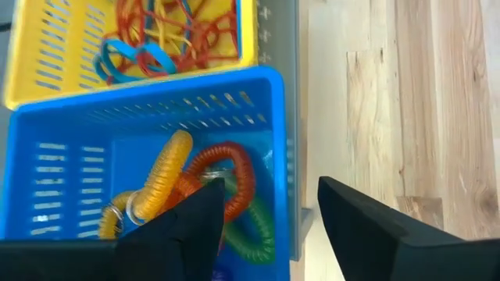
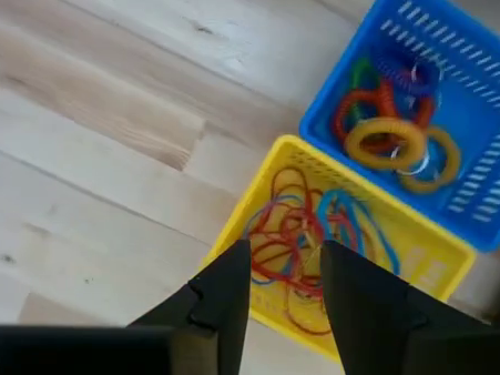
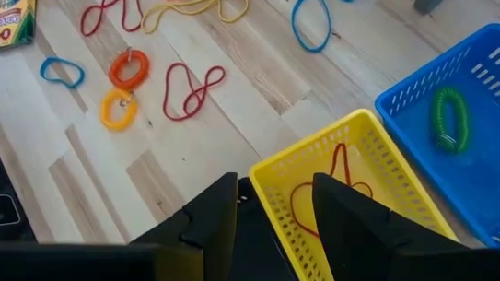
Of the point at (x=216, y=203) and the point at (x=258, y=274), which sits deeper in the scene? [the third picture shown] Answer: point at (x=258, y=274)
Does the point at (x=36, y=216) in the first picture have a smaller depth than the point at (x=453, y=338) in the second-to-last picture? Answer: no
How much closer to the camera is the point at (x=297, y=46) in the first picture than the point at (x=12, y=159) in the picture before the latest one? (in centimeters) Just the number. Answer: 11.7
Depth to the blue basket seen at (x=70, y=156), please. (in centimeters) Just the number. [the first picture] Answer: 15.8
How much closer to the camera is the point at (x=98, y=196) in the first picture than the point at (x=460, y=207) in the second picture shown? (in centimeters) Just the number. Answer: 9.9
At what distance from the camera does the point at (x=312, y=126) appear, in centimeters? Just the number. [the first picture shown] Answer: 29.7
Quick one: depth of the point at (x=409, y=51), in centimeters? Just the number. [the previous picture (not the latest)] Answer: 25.7
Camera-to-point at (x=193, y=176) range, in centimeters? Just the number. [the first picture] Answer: 13.9
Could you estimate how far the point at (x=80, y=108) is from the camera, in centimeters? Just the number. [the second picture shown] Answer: 27.3
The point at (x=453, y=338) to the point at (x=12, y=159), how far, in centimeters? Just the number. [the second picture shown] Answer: 31.3
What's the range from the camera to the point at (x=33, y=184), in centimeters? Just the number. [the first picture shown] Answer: 14.2
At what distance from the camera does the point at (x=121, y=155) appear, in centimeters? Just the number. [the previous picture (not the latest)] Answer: 27.8
